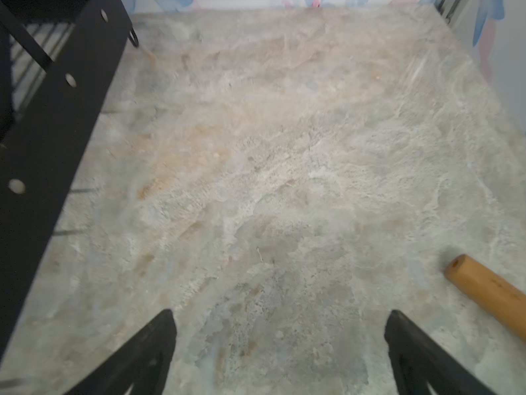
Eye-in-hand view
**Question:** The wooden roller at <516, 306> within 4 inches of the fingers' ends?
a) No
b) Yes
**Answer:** a

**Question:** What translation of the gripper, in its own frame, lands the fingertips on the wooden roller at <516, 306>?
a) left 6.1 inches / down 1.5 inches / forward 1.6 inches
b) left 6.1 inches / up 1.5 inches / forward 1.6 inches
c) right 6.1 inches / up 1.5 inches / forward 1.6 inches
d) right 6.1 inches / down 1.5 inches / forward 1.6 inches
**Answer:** d

